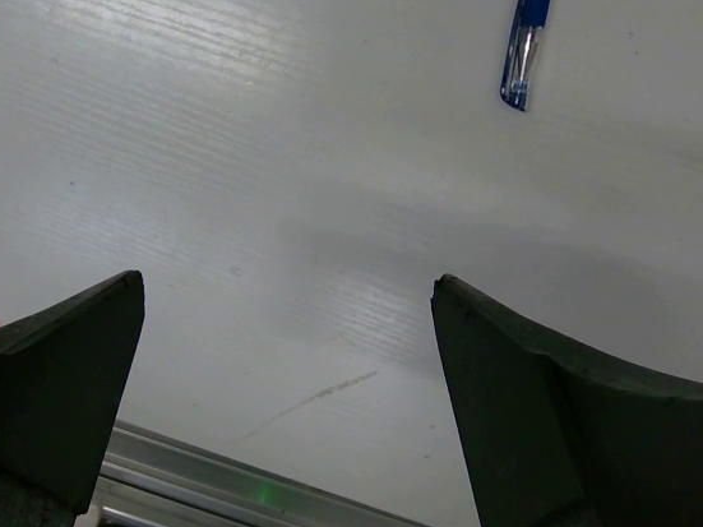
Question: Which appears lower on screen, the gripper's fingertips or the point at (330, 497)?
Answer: The point at (330, 497).

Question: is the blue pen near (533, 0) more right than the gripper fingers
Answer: Yes.

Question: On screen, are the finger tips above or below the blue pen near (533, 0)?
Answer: Below.

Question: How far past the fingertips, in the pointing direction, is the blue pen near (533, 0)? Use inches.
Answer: 5.1 in.

